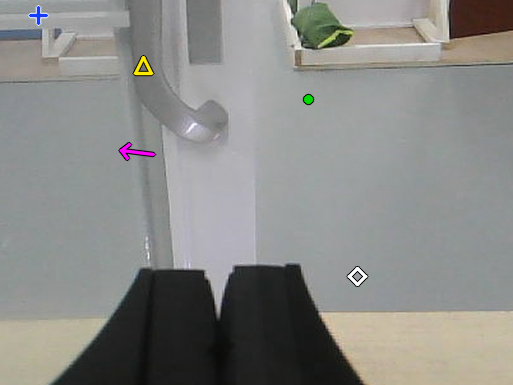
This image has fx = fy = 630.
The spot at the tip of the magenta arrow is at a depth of 527 millimetres.
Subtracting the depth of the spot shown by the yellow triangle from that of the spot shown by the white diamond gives 1123 millimetres.
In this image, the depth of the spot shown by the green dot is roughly 2485 millimetres.
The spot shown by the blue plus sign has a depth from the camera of 468 millimetres.
